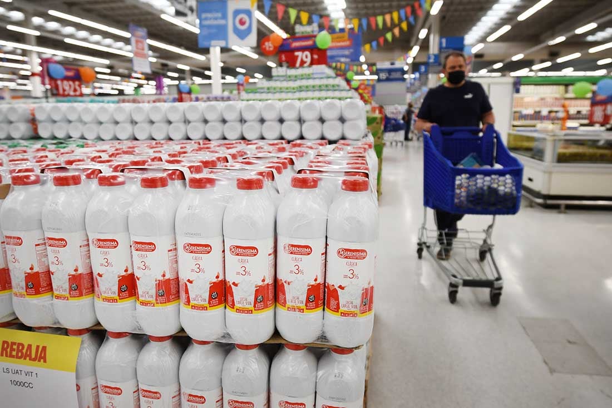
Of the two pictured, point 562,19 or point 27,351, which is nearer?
point 27,351

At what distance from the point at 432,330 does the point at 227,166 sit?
182cm

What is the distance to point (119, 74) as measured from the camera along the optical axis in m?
27.7

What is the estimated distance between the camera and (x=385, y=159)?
12.2m

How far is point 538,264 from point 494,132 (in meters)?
1.42

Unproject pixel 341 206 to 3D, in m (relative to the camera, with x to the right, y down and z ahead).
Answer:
(0.12, 0.01, 1.25)

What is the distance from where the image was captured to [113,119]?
4.73 metres

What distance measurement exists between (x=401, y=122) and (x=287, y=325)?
653 inches

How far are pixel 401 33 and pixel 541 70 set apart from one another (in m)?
10.1

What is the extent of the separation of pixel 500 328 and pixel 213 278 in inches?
86.4

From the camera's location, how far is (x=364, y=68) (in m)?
21.6

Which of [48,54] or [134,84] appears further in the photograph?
[134,84]

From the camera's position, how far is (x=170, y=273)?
132 cm

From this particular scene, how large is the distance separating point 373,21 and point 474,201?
10.7 m

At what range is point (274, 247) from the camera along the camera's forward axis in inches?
51.8

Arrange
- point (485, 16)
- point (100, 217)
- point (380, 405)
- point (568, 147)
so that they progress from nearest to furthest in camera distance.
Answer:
point (100, 217) → point (380, 405) → point (568, 147) → point (485, 16)

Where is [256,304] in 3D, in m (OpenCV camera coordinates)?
(-0.16, 0.33, 1.28)

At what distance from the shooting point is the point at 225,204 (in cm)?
130

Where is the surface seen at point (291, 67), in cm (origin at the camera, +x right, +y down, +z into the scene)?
(-35, -321, 913)

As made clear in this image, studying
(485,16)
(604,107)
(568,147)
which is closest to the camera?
(568,147)

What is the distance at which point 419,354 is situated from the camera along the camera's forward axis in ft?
7.72

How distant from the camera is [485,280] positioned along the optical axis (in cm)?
291

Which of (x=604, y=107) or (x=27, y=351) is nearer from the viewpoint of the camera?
(x=27, y=351)
